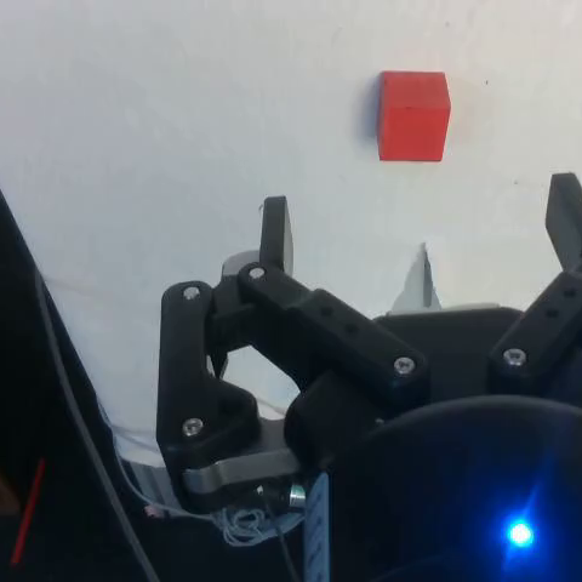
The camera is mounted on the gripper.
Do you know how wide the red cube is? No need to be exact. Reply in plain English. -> The width of the red cube is 53 millimeters.
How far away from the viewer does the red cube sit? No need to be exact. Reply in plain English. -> In camera coordinates, the red cube has a depth of 543 millimeters.
